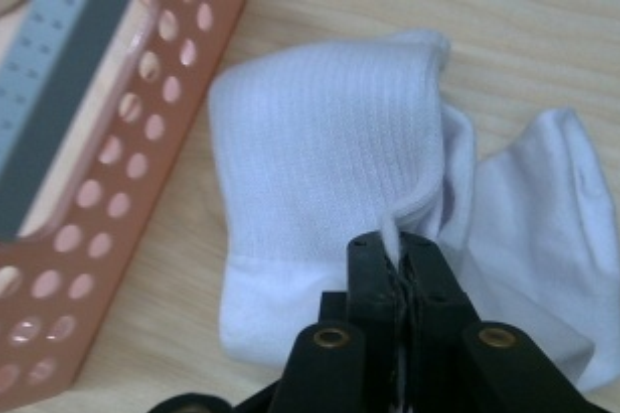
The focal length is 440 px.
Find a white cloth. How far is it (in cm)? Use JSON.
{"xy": [345, 146], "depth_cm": 13.0}
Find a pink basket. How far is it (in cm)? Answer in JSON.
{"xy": [17, 297], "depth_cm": 12.1}
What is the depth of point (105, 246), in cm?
15.2
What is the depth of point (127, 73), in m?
0.132
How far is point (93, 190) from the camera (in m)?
0.135
